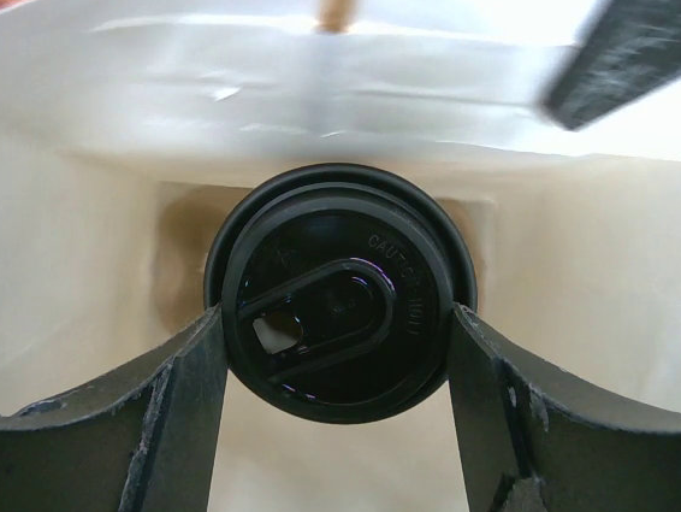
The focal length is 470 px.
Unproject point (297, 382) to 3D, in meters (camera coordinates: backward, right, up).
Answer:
(-0.147, -0.013, -0.039)

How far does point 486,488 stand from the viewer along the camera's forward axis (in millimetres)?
103

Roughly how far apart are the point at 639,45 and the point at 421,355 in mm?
94

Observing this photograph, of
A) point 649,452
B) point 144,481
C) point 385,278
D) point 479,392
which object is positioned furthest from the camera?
point 385,278

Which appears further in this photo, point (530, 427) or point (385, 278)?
point (385, 278)

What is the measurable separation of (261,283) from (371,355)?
0.040 metres

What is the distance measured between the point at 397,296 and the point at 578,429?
7.9 centimetres

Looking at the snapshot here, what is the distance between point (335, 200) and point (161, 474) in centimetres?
8.0

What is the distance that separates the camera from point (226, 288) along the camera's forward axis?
5.51 inches

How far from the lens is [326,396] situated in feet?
0.484

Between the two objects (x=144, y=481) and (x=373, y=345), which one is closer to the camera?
(x=144, y=481)

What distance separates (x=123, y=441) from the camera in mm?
70

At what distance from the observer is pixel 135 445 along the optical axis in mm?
75

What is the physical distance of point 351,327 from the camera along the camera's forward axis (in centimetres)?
14.4

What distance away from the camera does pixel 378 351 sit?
0.143m

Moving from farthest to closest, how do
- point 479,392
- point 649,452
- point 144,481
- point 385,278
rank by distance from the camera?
1. point 385,278
2. point 479,392
3. point 144,481
4. point 649,452

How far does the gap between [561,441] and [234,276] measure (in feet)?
0.321

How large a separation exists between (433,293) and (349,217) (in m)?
0.033

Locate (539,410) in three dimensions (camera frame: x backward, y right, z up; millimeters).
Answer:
(-75, 32, -25)

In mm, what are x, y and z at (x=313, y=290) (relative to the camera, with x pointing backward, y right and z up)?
(-141, -8, -10)

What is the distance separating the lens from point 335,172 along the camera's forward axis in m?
0.144

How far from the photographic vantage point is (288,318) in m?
0.144

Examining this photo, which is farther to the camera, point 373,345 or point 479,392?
point 373,345
